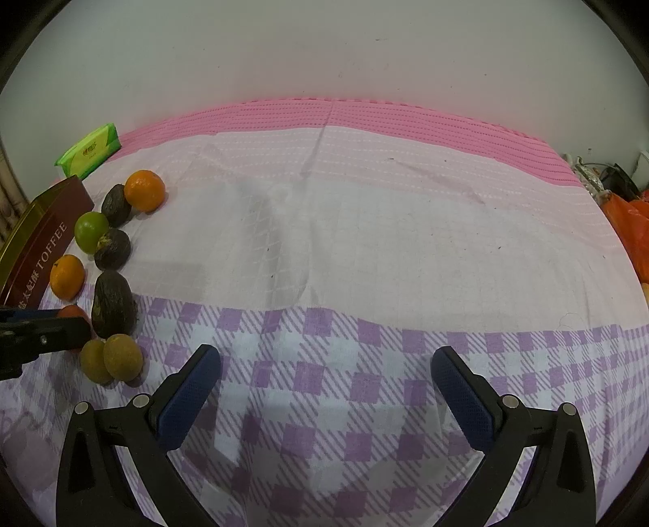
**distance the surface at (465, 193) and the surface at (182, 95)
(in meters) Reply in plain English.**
A string stretched from the surface at (465, 193) to the surface at (182, 95) would measure 0.509 meters.

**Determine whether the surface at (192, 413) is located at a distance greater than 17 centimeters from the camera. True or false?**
False.

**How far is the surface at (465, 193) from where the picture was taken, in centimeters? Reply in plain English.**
In this image, the depth of the surface at (465, 193) is roughly 19.3 centimeters.

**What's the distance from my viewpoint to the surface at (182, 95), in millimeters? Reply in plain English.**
Seen from the camera, the surface at (182, 95) lies at a depth of 331 millimeters.

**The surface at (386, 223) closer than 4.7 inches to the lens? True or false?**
False.

